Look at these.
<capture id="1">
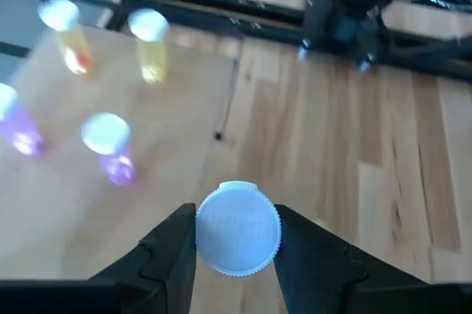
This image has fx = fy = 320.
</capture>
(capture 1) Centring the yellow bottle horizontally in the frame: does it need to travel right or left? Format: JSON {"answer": "right"}
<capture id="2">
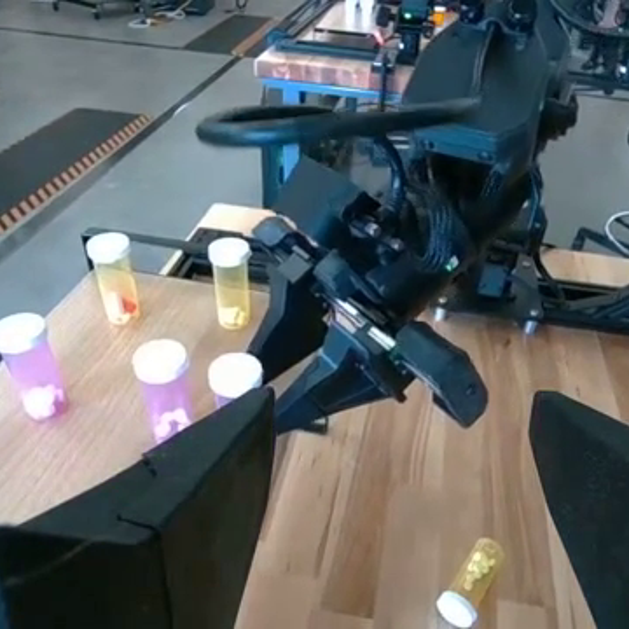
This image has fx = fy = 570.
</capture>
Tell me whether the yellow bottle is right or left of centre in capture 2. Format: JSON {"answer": "right"}
